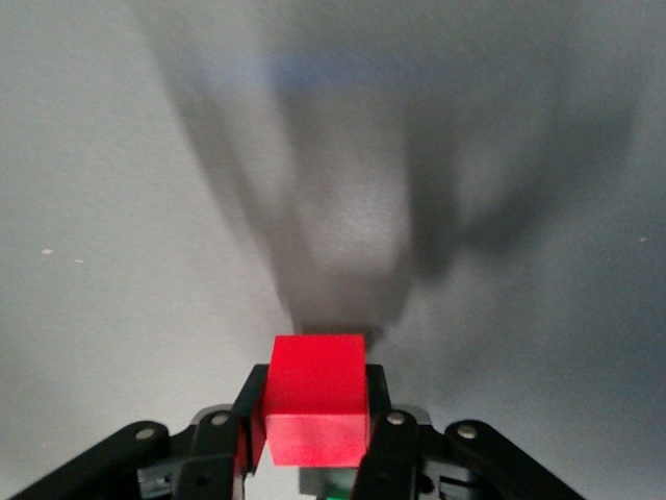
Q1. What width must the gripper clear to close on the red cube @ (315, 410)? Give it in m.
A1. 0.034 m.

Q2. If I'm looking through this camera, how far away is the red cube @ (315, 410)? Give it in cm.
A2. 12.9 cm.

